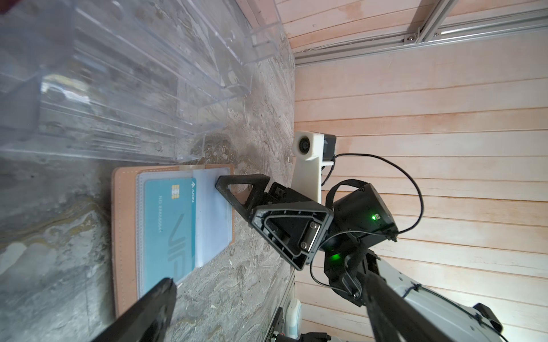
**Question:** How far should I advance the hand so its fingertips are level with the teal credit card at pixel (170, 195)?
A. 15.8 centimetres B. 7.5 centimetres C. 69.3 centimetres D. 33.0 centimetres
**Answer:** B.

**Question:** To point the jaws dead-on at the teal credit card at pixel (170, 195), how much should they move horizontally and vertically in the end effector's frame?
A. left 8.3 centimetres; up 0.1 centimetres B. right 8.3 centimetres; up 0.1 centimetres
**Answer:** A.

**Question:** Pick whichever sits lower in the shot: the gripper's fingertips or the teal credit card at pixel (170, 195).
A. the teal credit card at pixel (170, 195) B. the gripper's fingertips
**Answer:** B.

